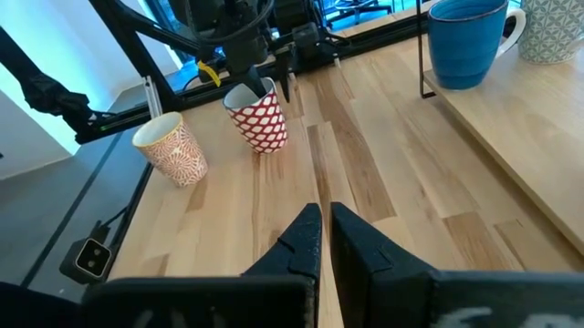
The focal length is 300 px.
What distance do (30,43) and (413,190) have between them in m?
3.618

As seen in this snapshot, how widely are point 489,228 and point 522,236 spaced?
28mm

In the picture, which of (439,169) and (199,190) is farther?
(199,190)

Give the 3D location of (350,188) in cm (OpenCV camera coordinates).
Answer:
(7.3, 3.3, 40.4)

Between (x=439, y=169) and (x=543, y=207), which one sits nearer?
(x=543, y=207)

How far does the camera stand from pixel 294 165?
1.543ft

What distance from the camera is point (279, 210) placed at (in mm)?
411

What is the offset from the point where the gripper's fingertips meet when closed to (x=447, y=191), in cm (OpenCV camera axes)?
(17.0, 1.5, 24.6)

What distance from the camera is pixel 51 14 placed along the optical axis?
2.906 metres

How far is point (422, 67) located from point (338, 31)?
42.6cm

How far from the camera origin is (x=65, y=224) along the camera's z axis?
2034 millimetres

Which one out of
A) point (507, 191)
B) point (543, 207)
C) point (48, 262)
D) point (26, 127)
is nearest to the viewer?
point (543, 207)

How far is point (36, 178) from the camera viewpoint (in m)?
2.699

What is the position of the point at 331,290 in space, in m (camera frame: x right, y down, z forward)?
(0.036, 0.133, 0.312)

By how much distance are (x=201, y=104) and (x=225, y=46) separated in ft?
1.313

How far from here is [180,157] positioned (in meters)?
0.467

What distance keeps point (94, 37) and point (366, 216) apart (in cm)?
391.5

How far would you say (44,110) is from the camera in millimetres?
665

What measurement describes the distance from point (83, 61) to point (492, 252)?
13.100 feet

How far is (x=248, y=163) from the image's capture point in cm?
50.9

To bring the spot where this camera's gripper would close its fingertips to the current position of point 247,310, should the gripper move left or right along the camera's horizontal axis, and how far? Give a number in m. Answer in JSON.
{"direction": "left", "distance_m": 0.017}

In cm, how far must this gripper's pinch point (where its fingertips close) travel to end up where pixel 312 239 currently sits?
3.5

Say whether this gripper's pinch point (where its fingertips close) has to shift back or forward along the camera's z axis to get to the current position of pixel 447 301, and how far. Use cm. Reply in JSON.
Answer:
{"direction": "back", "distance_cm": 7.3}

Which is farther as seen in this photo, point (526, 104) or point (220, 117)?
point (220, 117)

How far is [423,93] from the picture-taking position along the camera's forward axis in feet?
1.654

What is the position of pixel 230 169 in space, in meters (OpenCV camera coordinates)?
(-0.115, 0.010, 0.511)

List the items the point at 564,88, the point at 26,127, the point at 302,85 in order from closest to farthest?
the point at 564,88
the point at 302,85
the point at 26,127
